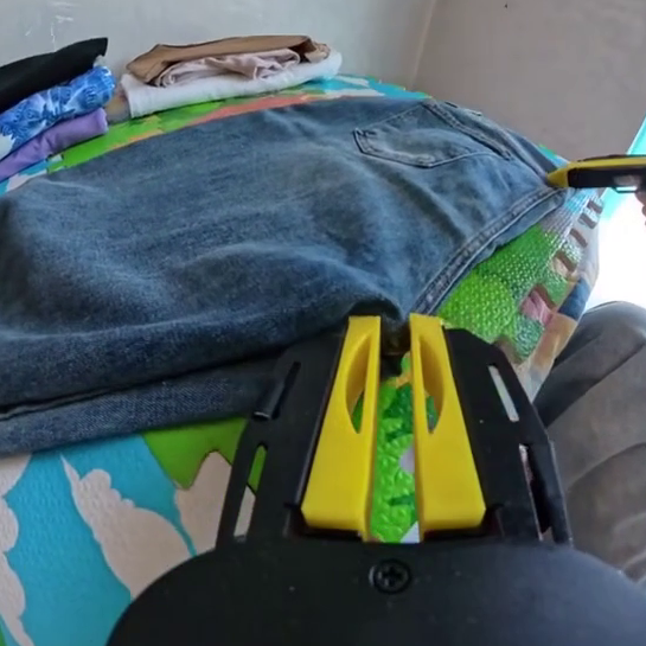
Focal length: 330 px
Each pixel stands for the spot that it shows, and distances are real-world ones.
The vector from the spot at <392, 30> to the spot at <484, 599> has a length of 181.0 cm.
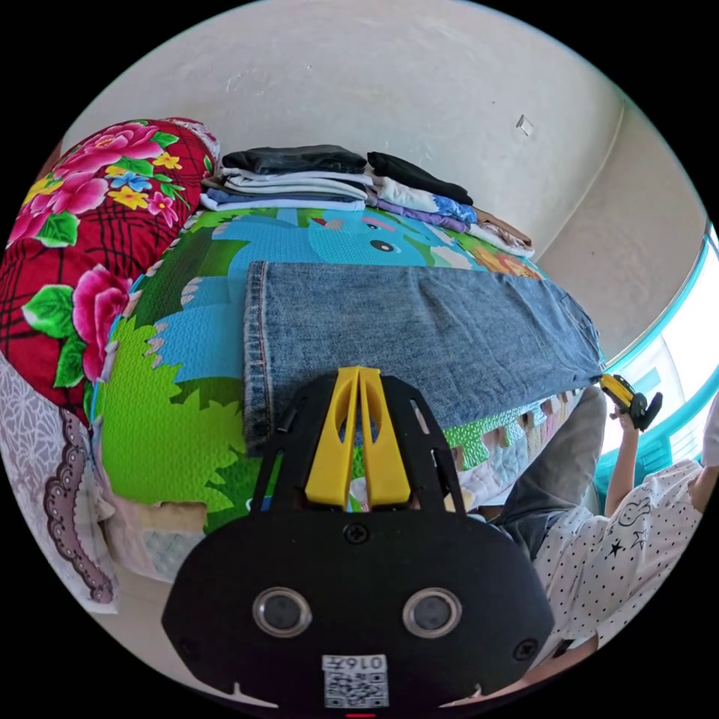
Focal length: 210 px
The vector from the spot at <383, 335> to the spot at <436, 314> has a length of 11.2 cm.
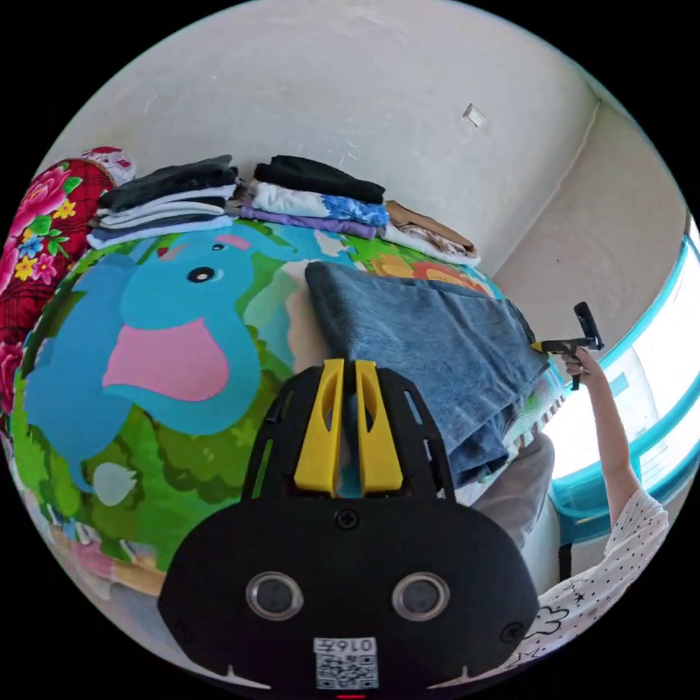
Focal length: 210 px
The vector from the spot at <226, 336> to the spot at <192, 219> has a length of 41.9 cm.
